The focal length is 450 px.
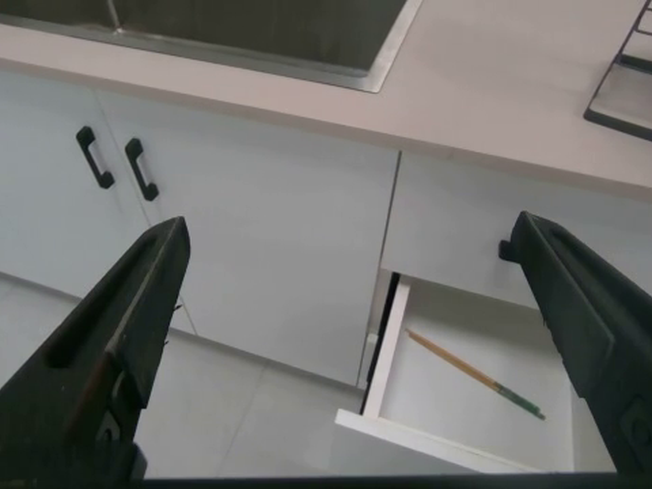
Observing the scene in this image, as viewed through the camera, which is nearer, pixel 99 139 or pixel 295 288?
pixel 99 139

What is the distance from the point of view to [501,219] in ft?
1.687

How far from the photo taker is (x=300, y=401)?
1056 millimetres

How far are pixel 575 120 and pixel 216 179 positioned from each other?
444mm

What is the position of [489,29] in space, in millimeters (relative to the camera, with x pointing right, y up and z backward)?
(225, 297, -613)

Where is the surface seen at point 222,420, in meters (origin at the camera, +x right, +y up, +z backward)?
(-0.244, -0.410, -1.023)

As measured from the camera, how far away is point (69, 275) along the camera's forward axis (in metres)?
1.002

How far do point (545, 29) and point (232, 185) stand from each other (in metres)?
0.487

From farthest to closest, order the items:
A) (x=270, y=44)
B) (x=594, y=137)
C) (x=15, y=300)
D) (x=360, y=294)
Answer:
(x=15, y=300) > (x=360, y=294) > (x=270, y=44) > (x=594, y=137)

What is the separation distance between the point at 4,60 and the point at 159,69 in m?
0.203

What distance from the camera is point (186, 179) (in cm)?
62.7

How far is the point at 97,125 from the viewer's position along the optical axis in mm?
596

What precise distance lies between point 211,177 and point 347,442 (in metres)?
0.386

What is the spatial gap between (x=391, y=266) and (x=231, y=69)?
1.103 ft

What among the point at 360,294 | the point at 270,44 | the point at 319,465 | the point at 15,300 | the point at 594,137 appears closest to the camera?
the point at 594,137

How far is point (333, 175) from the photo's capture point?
1.767 ft

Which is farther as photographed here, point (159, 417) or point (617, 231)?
point (159, 417)

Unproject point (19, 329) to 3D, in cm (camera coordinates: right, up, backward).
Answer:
(-81.9, -22.7, -115.6)

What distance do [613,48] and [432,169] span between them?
33.4 cm

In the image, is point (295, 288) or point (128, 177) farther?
point (295, 288)

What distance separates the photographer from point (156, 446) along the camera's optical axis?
3.236 feet

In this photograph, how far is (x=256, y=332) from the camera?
934mm

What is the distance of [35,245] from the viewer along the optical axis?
0.939 m
